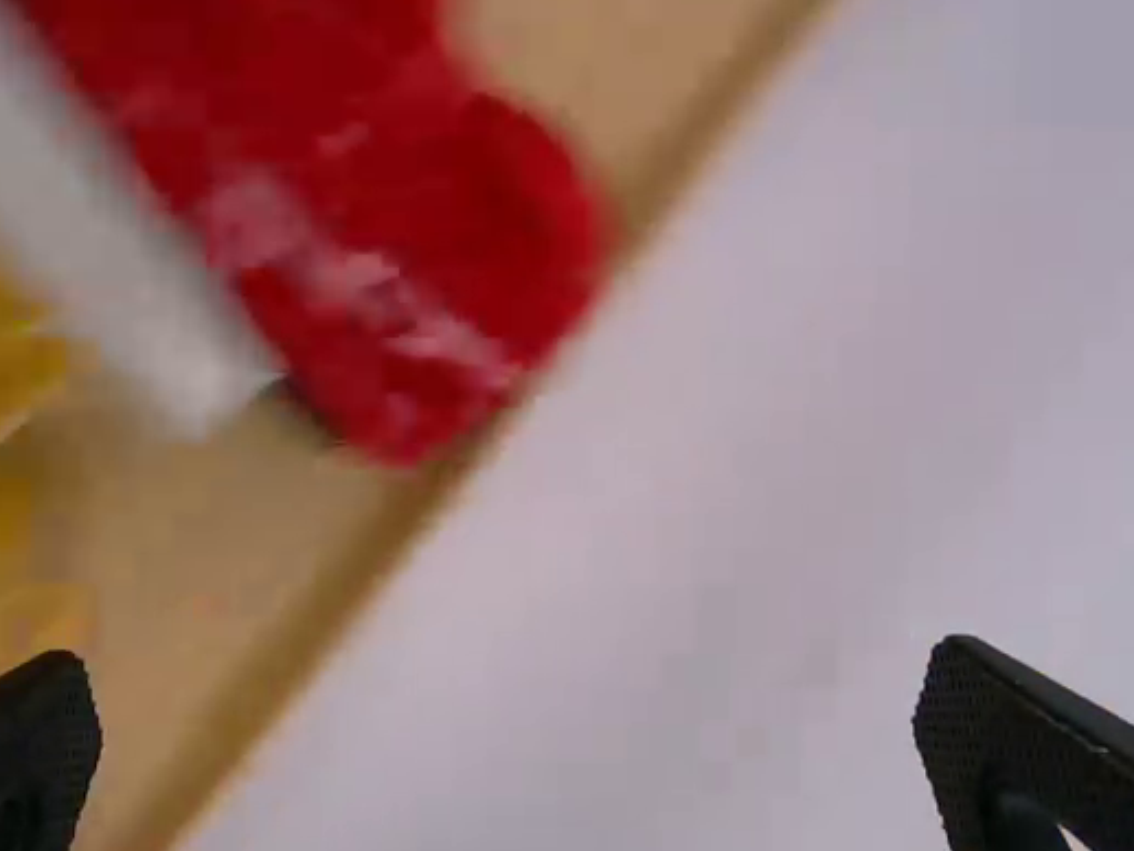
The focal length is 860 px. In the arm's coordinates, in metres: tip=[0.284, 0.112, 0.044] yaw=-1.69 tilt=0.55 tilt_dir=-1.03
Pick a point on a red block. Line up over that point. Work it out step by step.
Red block: pixel (380, 220)
Where the gripper would land: (335, 514)
Error right in the image ≈ 0.001 m
Error up in the image ≈ 0.053 m
Image right, in the arm's axes = (cos(yaw), sin(yaw)) = (cos(-1.69), sin(-1.69)) = (-0.119, -0.993)
Image up, in the arm's axes = (-sin(yaw), cos(yaw)) = (0.993, -0.119)
Move = error right × image right + error up × image up = 0.001 × (-0.119, -0.993) + 0.053 × (0.993, -0.119) = (0.053, -0.007) m
New position = tip + move = (0.284, 0.112) + (0.053, -0.007) = (0.337, 0.105) m
Distance to move = √(0.053² + (-0.007)²) = 0.053 m
Already lined up (within 0.02 m)? 0.053 ≥ 0.02, so no
